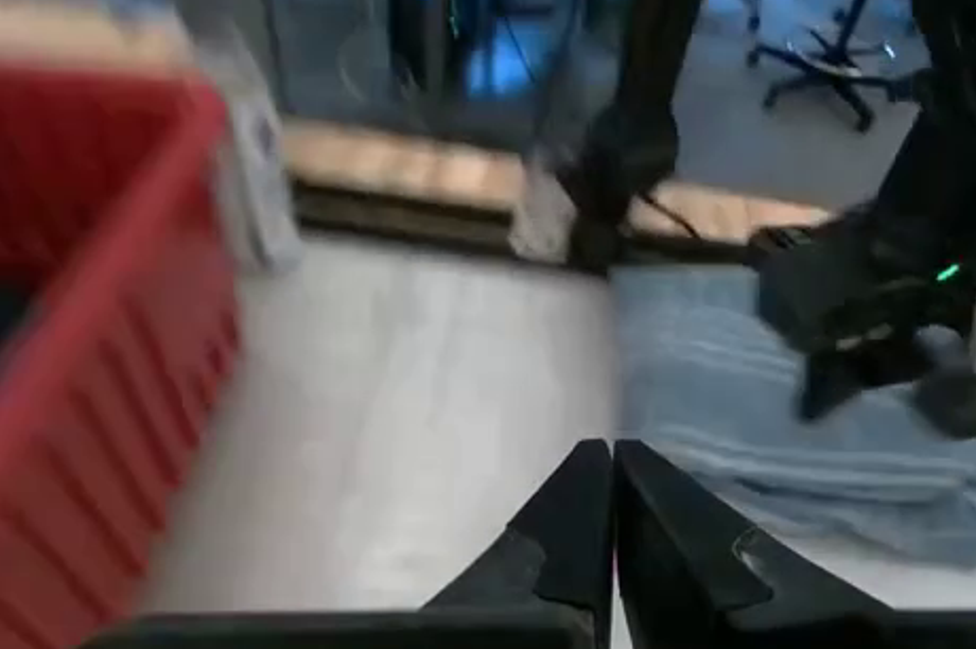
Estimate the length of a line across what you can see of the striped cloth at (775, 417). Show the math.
Physical span ≈ 35.6 cm
Edge pixels: (616, 300), (975, 564)
Span in the image = √((975 - 616)² + (564 - 300)²) = 446 px
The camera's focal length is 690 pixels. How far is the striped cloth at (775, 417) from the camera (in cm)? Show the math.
Depth = focal length · physical span / span in the image = 690 · 35.6 / 446 = 55.1 cm
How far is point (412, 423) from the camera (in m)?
0.541
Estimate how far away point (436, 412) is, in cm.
55.0
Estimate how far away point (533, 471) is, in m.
0.523
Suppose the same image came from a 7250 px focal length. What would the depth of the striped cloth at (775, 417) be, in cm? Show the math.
Depth = focal length · physical span / span in the image = 7250 · 35.6 / 446 = 578.7 cm
